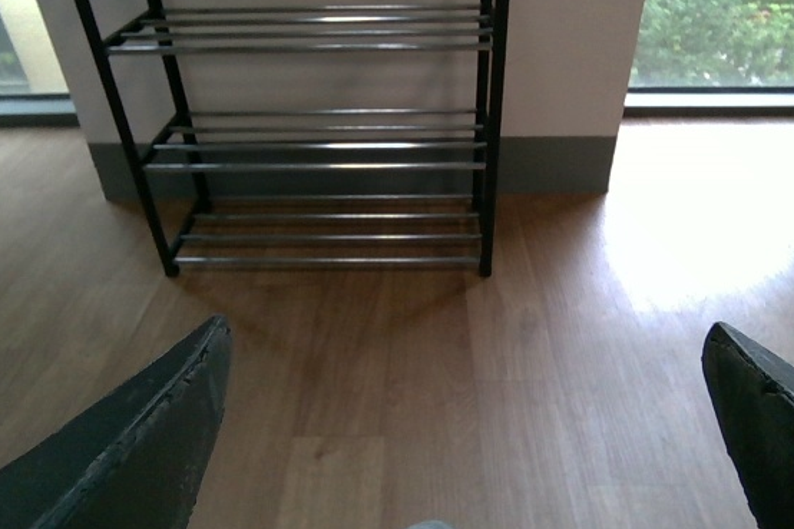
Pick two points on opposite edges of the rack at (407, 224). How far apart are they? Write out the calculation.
True size ≈ 51.3 cm
Edges: (96, 66), (503, 66)
Size in pixels = 503 - 96 = 407 px
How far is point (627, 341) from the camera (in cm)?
75.9
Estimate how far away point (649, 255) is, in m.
0.91
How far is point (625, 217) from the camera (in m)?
1.01
